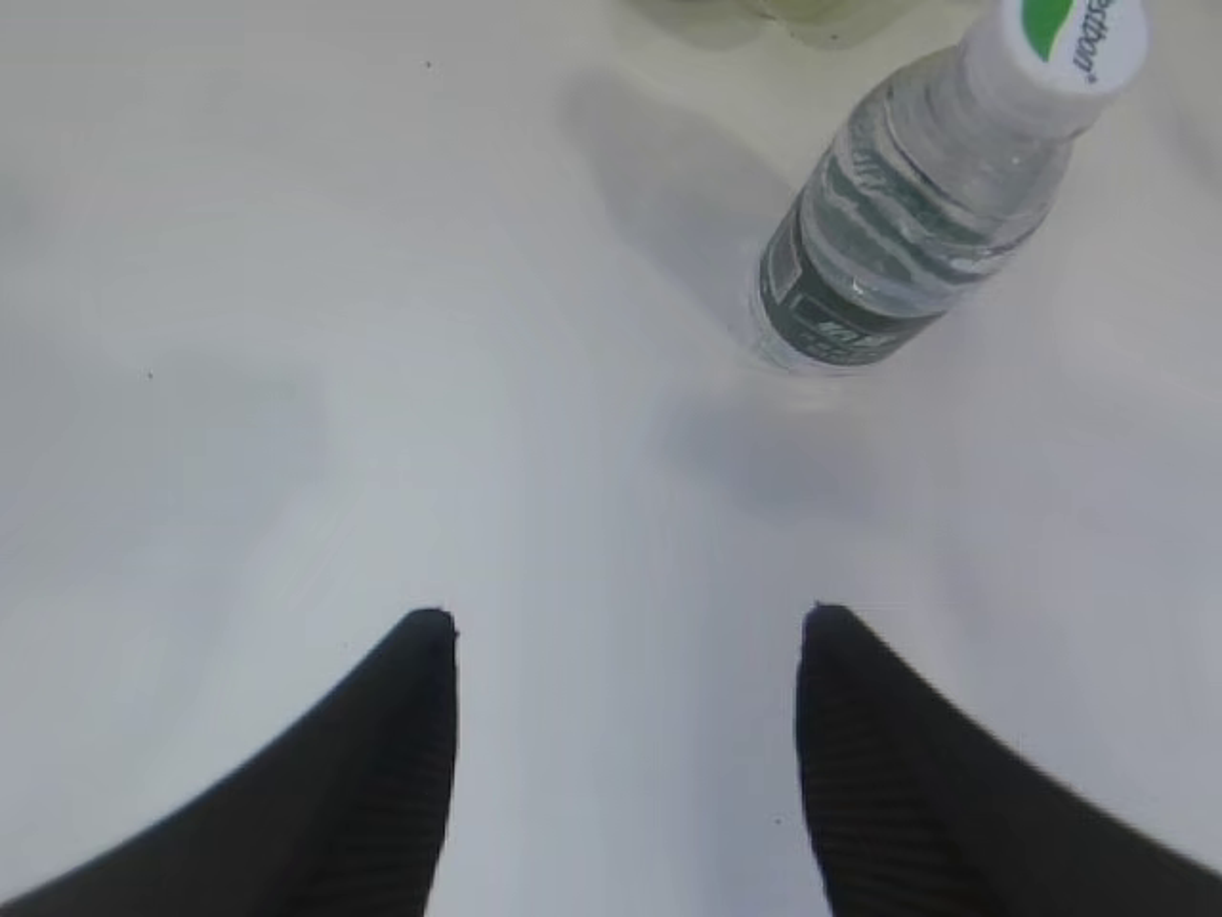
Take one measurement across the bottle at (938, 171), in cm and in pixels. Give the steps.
Actual span ≈ 5.6 cm
Edges: (849, 114), (1034, 232)
Span in pixels = √((1034 - 849)² + (232 - 114)²) = 219 px
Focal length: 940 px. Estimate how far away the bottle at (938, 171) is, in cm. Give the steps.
Distance = focal length × actual span / span in pixels = 940 × 5.6 / 219 = 24.0 cm
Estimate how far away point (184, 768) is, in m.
0.301
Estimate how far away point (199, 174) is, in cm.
34.3
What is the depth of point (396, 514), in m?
0.324
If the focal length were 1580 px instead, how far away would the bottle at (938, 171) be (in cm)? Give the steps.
Distance = focal length × actual span / span in pixels = 1580 × 5.6 / 219 = 40.4 cm
